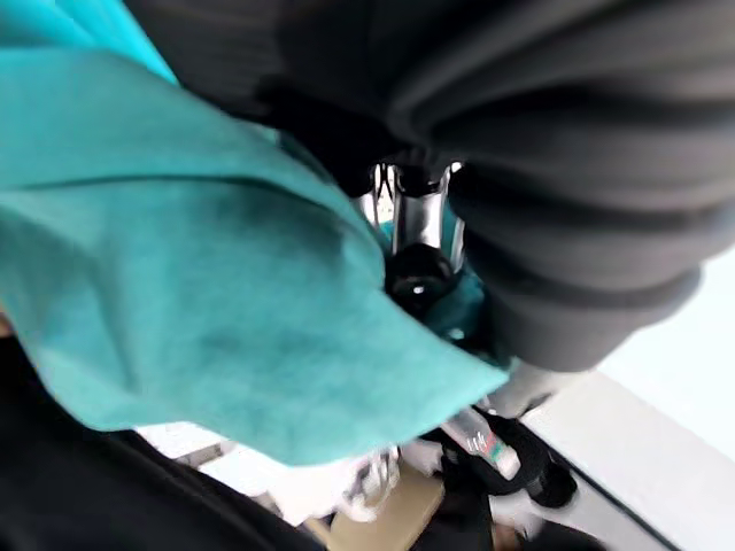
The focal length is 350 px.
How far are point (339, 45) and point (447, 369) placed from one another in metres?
0.068

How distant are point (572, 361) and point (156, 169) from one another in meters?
0.102

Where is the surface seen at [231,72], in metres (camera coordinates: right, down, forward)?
(-0.030, -0.043, 0.071)

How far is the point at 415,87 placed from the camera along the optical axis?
0.055 meters

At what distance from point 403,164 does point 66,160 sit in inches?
3.03

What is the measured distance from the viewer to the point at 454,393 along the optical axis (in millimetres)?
81

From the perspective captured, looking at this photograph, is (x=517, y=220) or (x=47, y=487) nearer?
(x=517, y=220)

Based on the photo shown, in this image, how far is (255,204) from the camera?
0.079 meters

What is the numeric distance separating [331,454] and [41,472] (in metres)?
0.137

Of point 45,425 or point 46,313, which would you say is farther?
point 45,425

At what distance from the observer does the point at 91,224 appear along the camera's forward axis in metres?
0.076

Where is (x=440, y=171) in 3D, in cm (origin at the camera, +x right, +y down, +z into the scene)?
(1.8, -3.3, 9.9)

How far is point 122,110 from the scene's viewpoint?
0.237ft

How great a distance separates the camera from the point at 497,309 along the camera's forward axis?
0.081m

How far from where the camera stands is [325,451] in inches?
3.30

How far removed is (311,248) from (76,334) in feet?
0.193

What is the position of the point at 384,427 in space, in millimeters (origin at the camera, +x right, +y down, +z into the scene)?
(2, 34, 83)

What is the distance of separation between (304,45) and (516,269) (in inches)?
2.23

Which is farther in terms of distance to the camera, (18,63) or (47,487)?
(47,487)

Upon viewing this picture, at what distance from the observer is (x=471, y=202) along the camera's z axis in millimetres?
67

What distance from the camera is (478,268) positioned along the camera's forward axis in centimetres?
7.4
